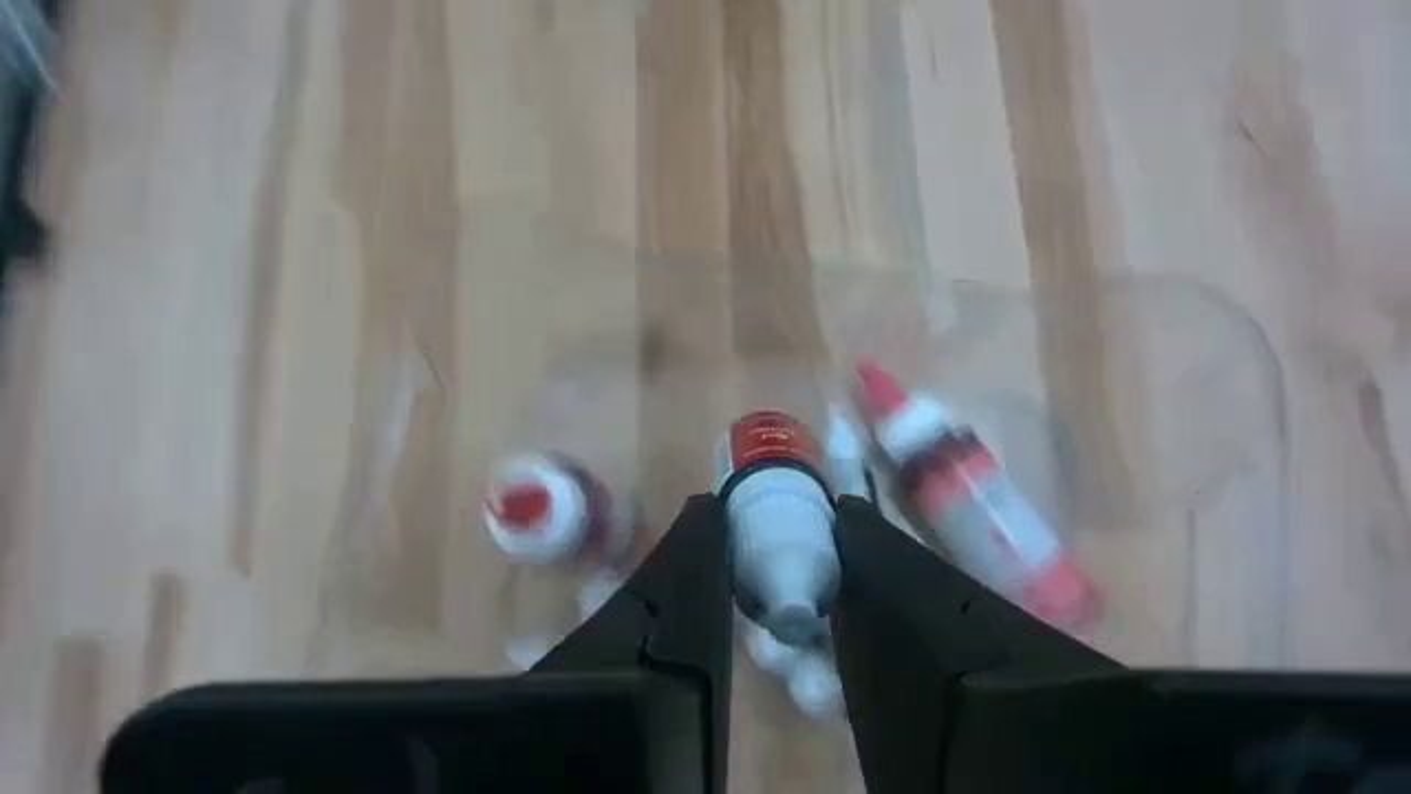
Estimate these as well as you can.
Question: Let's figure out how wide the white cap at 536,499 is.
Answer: Approximately 3.0 cm.

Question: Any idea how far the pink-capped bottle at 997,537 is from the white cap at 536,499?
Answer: Estimated: 16.3 cm.

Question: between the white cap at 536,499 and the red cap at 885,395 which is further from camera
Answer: The red cap is farther.

